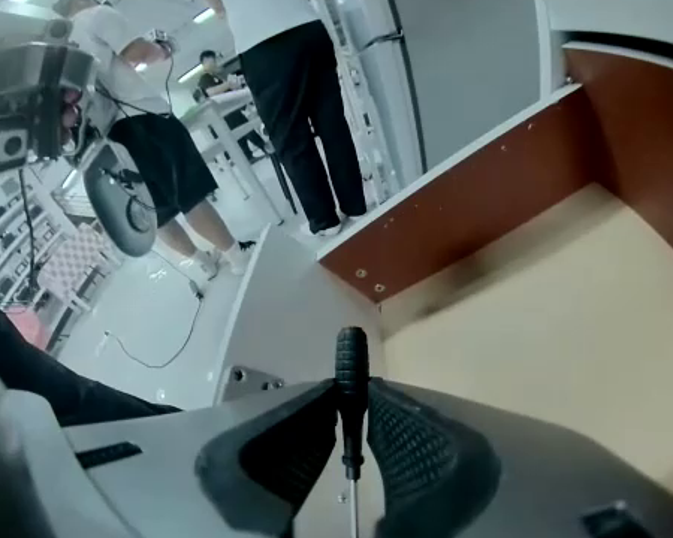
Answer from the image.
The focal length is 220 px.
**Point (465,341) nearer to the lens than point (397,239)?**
Yes.

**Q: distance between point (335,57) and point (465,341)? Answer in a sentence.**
That's roughly 39.0 in.

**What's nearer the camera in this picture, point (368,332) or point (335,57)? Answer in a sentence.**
That's point (368,332).

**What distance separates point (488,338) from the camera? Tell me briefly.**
Looks like 6.1 in.

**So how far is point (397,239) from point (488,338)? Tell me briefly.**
Estimated: 4.5 in.

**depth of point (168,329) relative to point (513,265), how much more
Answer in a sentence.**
The gap is 37.2 in.

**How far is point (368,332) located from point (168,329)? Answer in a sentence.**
I get 53.1 in.

